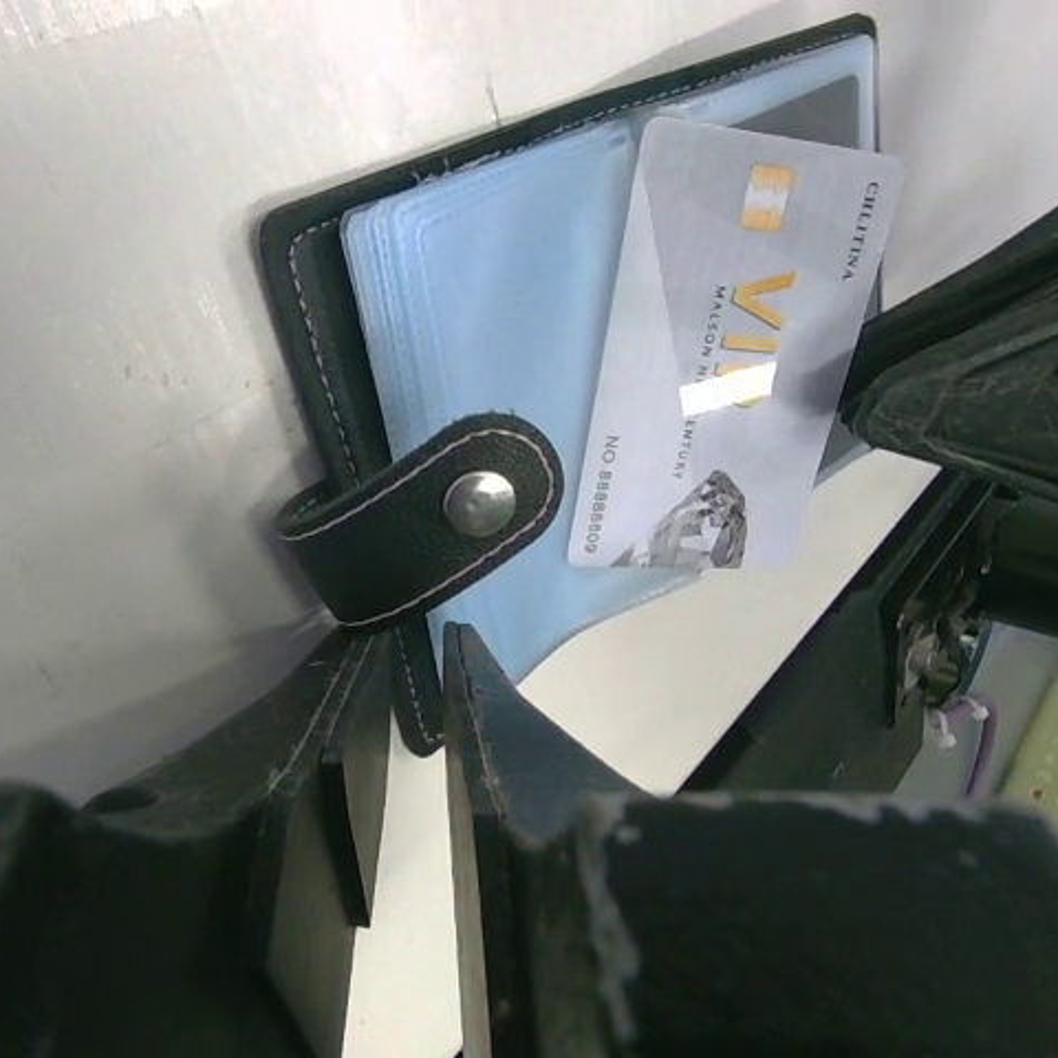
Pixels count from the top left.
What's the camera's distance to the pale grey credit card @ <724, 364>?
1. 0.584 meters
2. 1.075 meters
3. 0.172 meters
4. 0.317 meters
3.
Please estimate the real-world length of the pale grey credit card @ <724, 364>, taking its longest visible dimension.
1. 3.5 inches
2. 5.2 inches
1.
